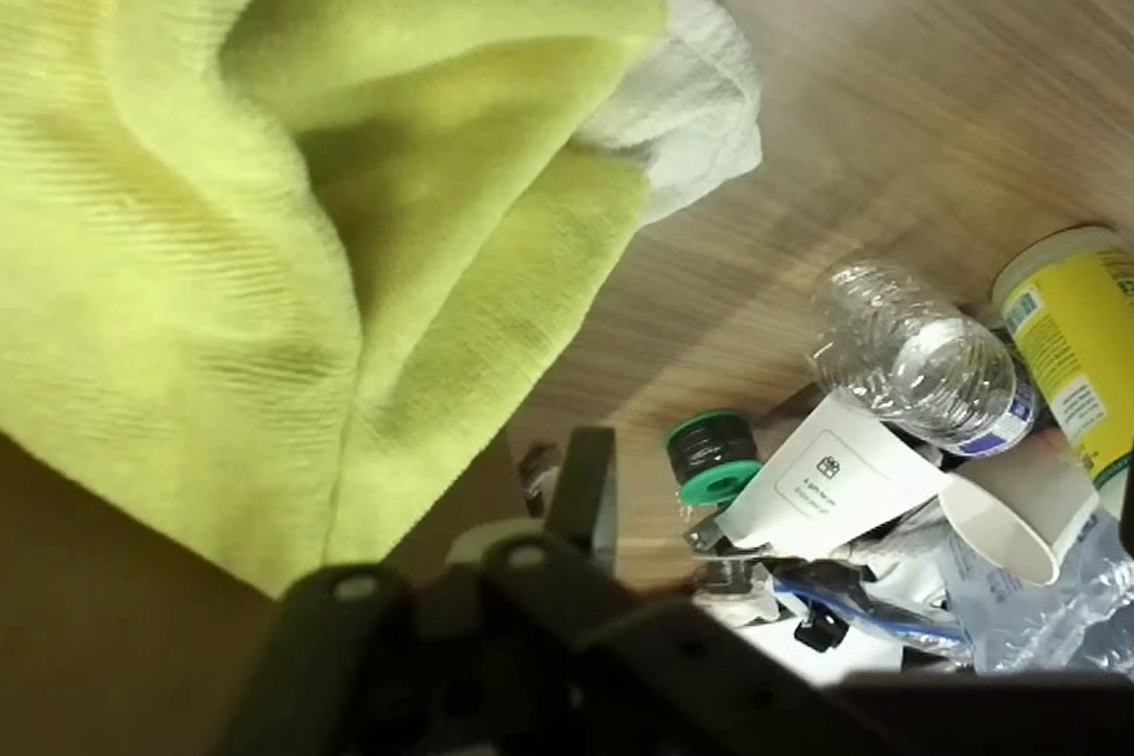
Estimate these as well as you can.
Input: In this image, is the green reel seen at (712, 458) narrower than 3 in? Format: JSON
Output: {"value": true}
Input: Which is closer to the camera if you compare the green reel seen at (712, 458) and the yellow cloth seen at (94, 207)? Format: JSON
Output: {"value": "yellow cloth"}
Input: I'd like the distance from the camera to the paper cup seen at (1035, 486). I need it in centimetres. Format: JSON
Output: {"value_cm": 57.4}
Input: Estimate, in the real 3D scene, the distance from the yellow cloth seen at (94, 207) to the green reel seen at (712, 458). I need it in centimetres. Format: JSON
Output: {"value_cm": 35.1}
